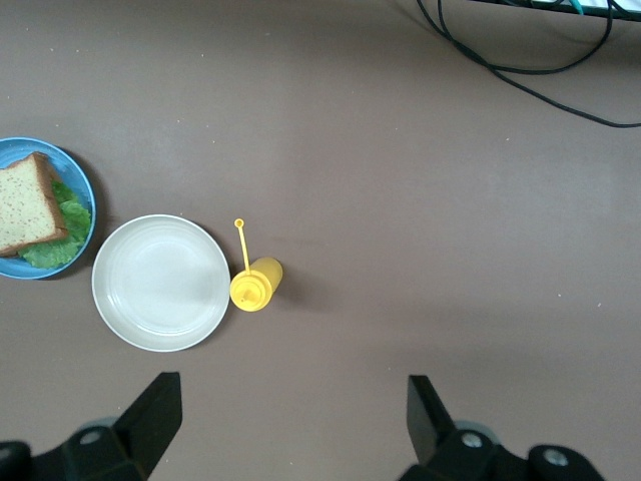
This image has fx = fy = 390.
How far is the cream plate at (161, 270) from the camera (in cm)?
56.4
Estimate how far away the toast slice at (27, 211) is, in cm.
53.9
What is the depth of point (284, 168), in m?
0.566
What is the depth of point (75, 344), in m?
0.580
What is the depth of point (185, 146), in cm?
56.1
